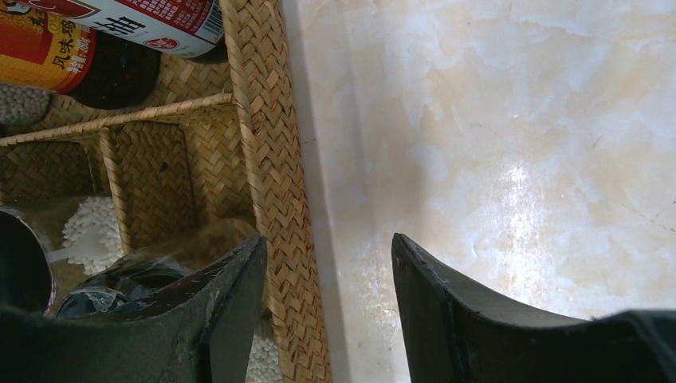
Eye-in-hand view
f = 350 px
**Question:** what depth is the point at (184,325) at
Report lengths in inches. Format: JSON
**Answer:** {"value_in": 2.6}

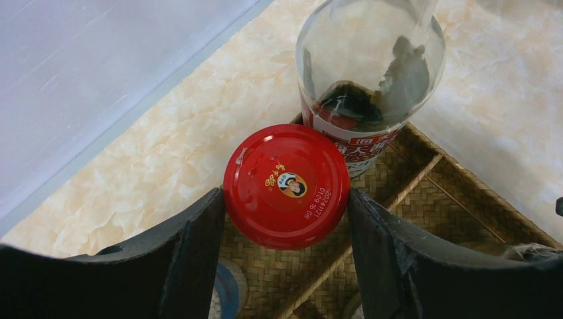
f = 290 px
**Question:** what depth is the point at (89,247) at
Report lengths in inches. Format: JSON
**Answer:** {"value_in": 11.4}

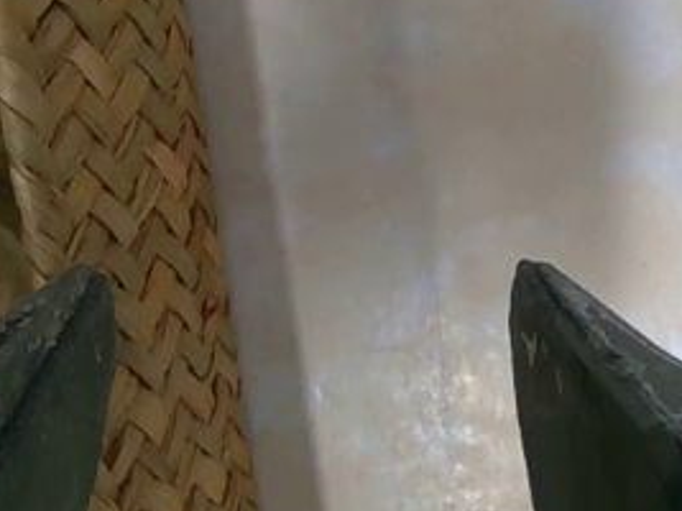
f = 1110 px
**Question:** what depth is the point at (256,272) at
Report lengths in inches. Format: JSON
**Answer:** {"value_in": 8.2}

